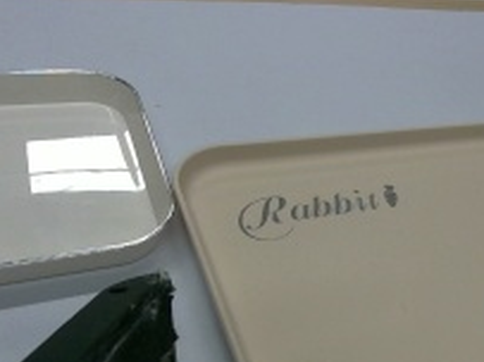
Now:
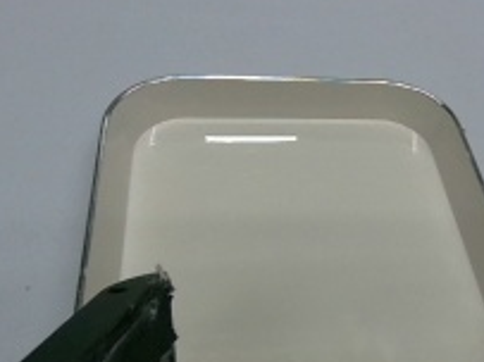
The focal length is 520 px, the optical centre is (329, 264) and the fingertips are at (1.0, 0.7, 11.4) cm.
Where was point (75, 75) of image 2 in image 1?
out of view
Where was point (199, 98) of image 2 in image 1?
out of view
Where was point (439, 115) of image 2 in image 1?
[124, 91]
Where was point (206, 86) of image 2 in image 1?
out of view
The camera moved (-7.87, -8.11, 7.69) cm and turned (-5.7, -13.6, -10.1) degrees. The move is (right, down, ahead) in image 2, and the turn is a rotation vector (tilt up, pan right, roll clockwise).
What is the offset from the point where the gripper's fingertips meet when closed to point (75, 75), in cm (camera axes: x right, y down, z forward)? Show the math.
In image 1: out of view, so can't triangulate
Estimated depth ≈ 25.0 cm
Right of the camera ≈ -12.4 cm
Down from the camera ≈ -9.2 cm
From the fingertips = (right, down, depth) - fingertips = (-12.4, -9.2, 25.0) - (1.0, 0.7, 11.4) = (-13.4, -9.9, 13.6) cm
If I closed now, would that point be between the fingertips? no
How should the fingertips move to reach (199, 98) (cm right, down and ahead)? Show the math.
In image 1: out of view, so can't triangulate
Estimated depth ≈ 24.0 cm
Right of the camera = (x - centre x) · depth / focal length = (199 - 329) · 24.0 / 520 = -6.0 cm
Down from the camera = (y - centre y) · depth / focal length = (98 - 264) · 24.0 / 520 = -7.7 cm
From the fingertips = (right, down, depth) - fingertips = (-6.0, -7.7, 24.0) - (1.0, 0.7, 11.4) = (-7.0, -8.4, 12.6) cm
If I closed now, would that point be between the fingertips? no
